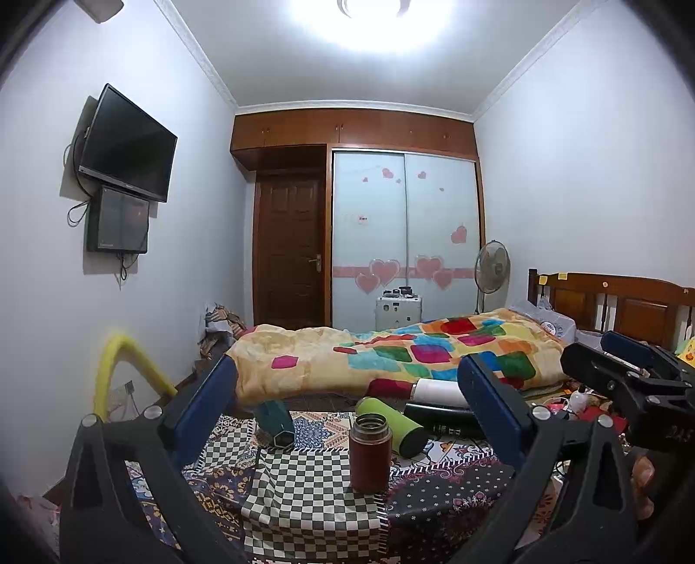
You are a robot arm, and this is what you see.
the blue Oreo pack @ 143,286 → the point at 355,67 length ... blue Oreo pack not visible
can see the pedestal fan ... true
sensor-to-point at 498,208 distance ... 2.14 metres
